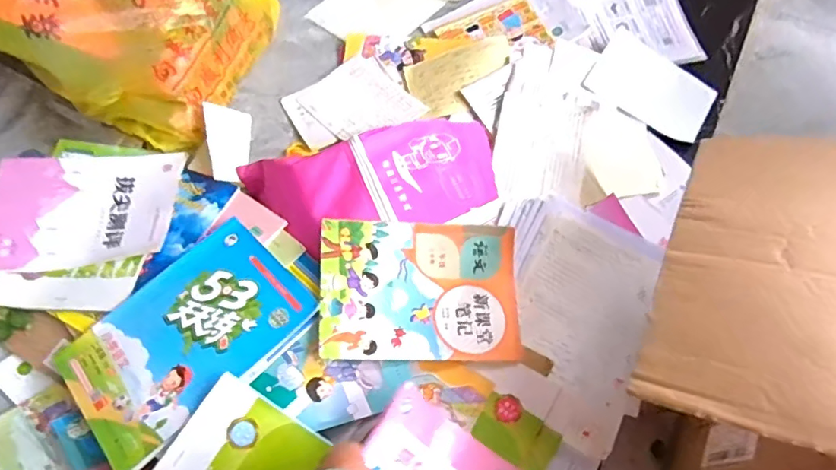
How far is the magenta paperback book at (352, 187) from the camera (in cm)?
77.1
